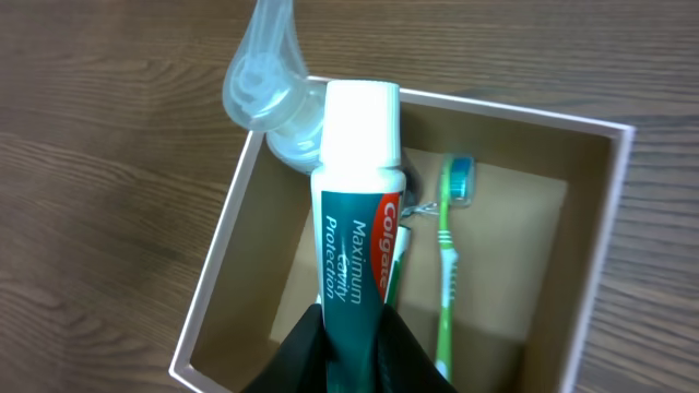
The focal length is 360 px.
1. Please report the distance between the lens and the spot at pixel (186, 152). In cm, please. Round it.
From the viewpoint of this photo, the spot at pixel (186, 152) is 36 centimeters away.
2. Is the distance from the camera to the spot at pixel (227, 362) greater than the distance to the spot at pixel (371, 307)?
Yes.
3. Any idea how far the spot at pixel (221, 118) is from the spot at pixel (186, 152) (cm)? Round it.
Between the spot at pixel (221, 118) and the spot at pixel (186, 152), the distance is 5 centimeters.
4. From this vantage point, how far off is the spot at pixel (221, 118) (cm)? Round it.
From where the picture was taken, the spot at pixel (221, 118) is about 35 centimeters away.
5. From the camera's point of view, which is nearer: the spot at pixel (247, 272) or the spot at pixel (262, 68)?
For the spot at pixel (247, 272) versus the spot at pixel (262, 68), closer to the camera is the spot at pixel (262, 68).
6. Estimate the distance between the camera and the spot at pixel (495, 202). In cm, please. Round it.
The distance from the camera to the spot at pixel (495, 202) is 25 centimeters.
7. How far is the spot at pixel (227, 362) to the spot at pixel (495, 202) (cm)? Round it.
The direct distance between the spot at pixel (227, 362) and the spot at pixel (495, 202) works out to 21 centimeters.
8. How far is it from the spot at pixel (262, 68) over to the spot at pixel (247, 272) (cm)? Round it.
The 3D distance between the spot at pixel (262, 68) and the spot at pixel (247, 272) comes to 15 centimeters.
